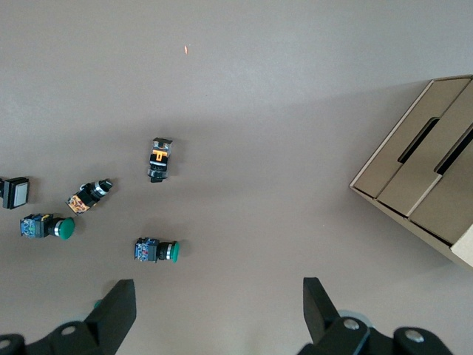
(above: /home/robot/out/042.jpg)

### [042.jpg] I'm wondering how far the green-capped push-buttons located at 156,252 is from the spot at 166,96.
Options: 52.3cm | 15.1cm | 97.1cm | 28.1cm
28.1cm

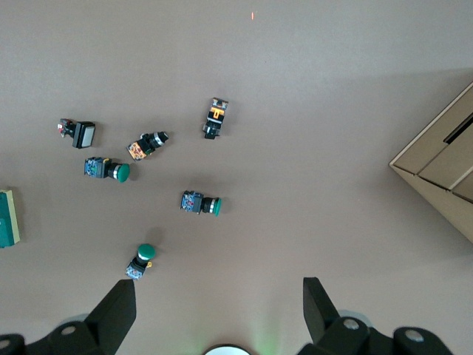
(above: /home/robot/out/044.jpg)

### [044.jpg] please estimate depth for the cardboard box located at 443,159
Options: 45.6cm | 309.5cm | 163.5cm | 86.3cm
45.6cm

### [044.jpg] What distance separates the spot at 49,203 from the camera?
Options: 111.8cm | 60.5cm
60.5cm

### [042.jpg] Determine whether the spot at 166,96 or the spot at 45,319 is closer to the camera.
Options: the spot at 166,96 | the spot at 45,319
the spot at 166,96

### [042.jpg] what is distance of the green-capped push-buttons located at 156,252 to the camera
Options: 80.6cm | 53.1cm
53.1cm

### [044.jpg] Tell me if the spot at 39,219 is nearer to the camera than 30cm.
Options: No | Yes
No

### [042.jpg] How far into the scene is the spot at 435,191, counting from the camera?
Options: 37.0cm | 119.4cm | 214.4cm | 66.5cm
37.0cm

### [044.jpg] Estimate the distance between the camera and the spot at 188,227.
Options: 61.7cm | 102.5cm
61.7cm

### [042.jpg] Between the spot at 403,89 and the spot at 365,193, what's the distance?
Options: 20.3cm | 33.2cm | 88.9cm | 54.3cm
20.3cm

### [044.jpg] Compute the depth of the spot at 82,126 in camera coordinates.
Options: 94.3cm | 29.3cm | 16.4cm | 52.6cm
52.6cm

